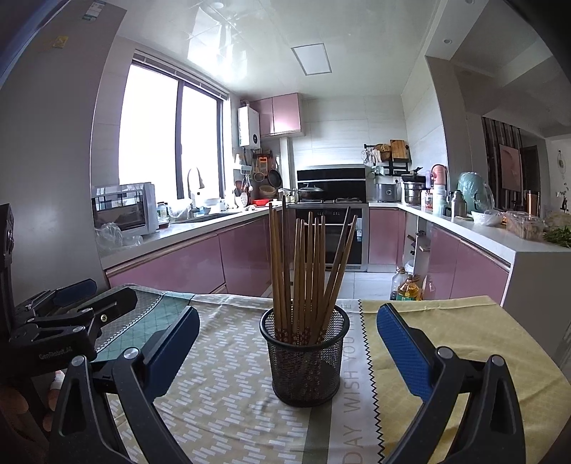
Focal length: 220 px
**Question:** Okay, the spot at <460, 148> versus the patterned tablecloth near <221, 410>: which one's closer to the camera? Answer in a sentence.
**Answer:** Of the spot at <460, 148> and the patterned tablecloth near <221, 410>, nearest the camera position is the patterned tablecloth near <221, 410>.

**Question:** The spot at <306, 61> is how far from the camera? Answer in a sentence.
**Answer:** The spot at <306, 61> lies at roughly 5.2 ft from the camera.

**Question:** In this picture, how far from the camera is the spot at <228, 154>? Answer in a sentence.
**Answer:** From the look of it, the spot at <228, 154> is 7.6 ft from the camera.

**Question:** Find the distance between the spot at <225, 223> and the camera. Answer in a sentence.
**Answer:** The depth of the spot at <225, 223> is 4.2 ft.

**Question:** is the spot at <134, 315> behind the spot at <321, 207> depth-wise
**Answer:** no

**Question:** Kindly provide the distance between the patterned tablecloth near <221, 410> and the spot at <260, 130>. Answer in a sentence.
**Answer:** The direct distance between the patterned tablecloth near <221, 410> and the spot at <260, 130> works out to 9.8 ft.

**Question:** Quick one: depth of the spot at <260, 130>? Answer in a sentence.
**Answer:** In this image, the depth of the spot at <260, 130> is roughly 8.6 ft.

**Question:** In three-dimensional space, how far apart are the spot at <460, 148> and the spot at <306, 61>? Answer in a sentence.
**Answer:** The segment joining the spot at <460, 148> and the spot at <306, 61> has a length of 5.3 ft.

